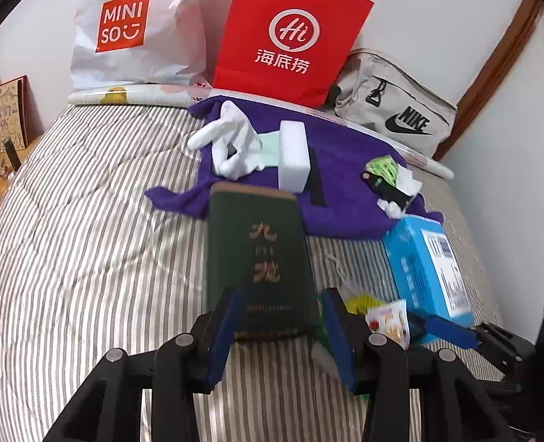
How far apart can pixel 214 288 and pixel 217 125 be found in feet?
0.57

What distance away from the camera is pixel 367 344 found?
0.07 m

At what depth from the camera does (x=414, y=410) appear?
178 mm

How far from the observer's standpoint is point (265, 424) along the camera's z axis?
0.15 metres

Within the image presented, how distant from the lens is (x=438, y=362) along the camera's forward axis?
0.06 m

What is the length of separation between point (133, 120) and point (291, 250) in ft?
1.02

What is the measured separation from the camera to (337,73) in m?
0.39

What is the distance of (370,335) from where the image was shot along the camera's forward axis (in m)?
0.08

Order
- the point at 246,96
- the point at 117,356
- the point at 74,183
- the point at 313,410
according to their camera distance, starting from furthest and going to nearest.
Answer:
the point at 246,96, the point at 74,183, the point at 313,410, the point at 117,356

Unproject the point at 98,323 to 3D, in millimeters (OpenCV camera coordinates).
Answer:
(-148, 84, 152)

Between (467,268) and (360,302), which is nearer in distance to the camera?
(360,302)

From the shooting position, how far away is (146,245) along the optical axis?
209 millimetres

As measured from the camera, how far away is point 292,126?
0.921ft

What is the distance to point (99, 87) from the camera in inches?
10.91

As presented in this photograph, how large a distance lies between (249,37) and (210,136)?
0.777 ft

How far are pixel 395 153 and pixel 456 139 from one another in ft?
1.46

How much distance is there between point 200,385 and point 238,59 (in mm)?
450

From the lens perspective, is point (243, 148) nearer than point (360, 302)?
No

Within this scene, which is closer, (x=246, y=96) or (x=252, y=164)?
(x=252, y=164)

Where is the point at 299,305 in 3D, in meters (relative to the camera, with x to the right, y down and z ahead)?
(0.019, 0.057, 0.155)

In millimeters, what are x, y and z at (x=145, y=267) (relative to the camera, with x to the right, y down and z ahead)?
(-116, 41, 197)

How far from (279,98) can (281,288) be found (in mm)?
391

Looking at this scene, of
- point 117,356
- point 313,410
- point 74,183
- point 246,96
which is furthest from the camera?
point 246,96
